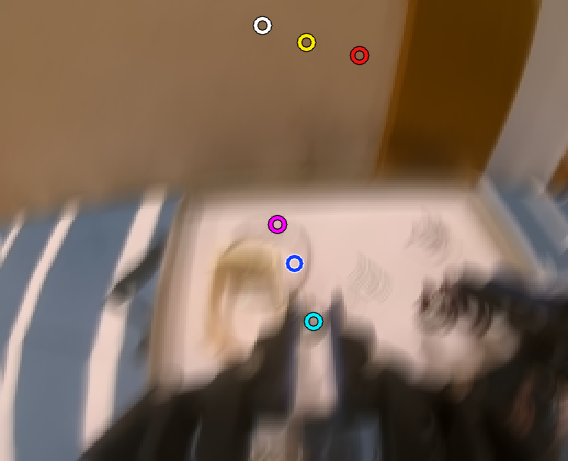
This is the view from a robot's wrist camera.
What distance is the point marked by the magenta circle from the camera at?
24.9 cm
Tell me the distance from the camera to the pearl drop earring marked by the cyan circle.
12.5 cm
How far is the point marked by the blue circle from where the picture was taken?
22.0 cm
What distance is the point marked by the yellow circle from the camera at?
21.6 cm
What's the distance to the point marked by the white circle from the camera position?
20.2 cm
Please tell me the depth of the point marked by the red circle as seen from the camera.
22.3 cm
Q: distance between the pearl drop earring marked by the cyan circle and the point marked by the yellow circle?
23.7 cm
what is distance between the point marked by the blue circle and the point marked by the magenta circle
4.5 cm
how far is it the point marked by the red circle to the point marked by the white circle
9.8 cm
